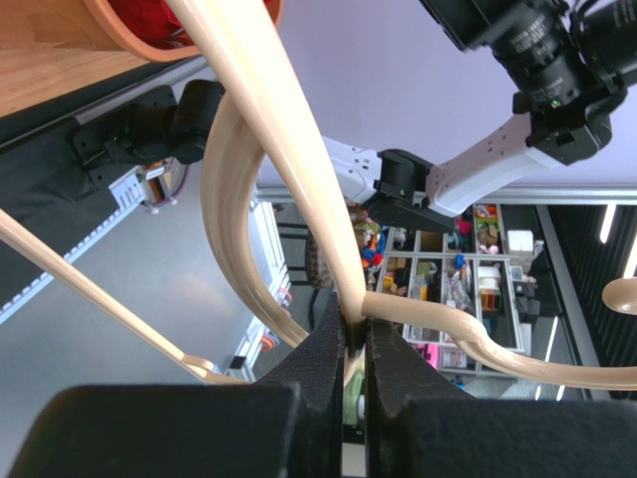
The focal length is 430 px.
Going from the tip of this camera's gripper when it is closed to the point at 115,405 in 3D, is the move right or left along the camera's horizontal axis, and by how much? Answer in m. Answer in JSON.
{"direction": "left", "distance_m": 0.029}

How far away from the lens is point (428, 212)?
0.569 m

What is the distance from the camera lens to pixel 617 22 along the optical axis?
308 mm

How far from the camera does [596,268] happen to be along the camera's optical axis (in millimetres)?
4239

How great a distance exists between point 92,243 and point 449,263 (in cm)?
515.0

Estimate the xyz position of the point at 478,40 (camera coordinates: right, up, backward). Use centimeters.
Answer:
(11.7, 14.4, -30.4)

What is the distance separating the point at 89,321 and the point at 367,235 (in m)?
4.605

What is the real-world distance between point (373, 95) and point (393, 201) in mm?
289

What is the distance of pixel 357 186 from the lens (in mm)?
551

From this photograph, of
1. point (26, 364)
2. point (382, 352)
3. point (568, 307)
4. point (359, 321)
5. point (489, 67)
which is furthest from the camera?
point (568, 307)

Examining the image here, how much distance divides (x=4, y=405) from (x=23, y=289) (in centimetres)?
10.8

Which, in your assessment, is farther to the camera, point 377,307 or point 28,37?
point 28,37

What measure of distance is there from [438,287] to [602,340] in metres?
1.802

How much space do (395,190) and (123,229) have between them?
1.143 ft

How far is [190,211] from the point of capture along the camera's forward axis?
2.309 ft

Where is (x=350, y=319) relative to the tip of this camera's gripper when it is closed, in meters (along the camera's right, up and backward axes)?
(-0.005, -0.001, 0.036)

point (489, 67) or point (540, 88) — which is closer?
point (540, 88)

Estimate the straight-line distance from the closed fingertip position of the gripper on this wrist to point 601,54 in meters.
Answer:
0.323

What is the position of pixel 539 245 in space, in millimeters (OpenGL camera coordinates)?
(2730, -85, -5064)

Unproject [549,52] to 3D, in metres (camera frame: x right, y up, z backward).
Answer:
(0.186, 0.151, -0.330)

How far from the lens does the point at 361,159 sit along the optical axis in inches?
22.08

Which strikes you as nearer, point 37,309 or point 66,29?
point 66,29

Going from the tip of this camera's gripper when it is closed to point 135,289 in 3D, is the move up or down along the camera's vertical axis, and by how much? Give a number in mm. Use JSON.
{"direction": "down", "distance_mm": 45}

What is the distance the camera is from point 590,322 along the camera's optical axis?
170.82 inches

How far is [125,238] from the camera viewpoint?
568 millimetres

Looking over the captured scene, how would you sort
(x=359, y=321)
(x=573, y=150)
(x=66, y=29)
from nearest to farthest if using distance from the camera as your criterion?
(x=359, y=321) < (x=66, y=29) < (x=573, y=150)

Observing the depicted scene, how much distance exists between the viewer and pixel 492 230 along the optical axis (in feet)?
17.826
